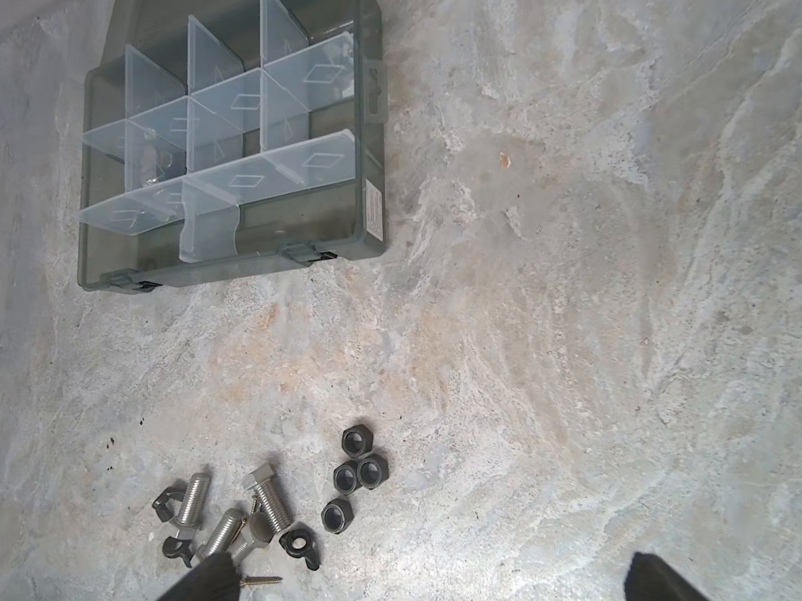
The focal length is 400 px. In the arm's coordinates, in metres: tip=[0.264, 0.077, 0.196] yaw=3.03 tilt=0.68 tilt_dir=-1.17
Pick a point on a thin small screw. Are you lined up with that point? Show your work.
Thin small screw: pixel (260, 580)
Where the gripper would land if it went straight down: (528, 460)
Offset right in the picture ~ -0.223 m
Offset up in the picture ~ -0.101 m
Picture right, in the arm's axes = (cos(yaw), sin(yaw)) = (cos(3.03), sin(3.03)) = (-0.994, 0.111)
Picture up, in the arm's axes = (-sin(yaw), cos(yaw)) = (-0.111, -0.994)
Move = offset right * picture right + offset up * picture up = -0.223 * (-0.994, 0.111) + (-0.101) * (-0.111, -0.994) = (0.233, 0.076) m
New position = tip + move = (0.264, 0.077) + (0.233, 0.076) = (0.497, 0.153) m
Length of the move = sqrt(0.233**2 + 0.076**2) = 0.245 m
Lined up (within 0.02 m)? 0.245 >= 0.02, so no
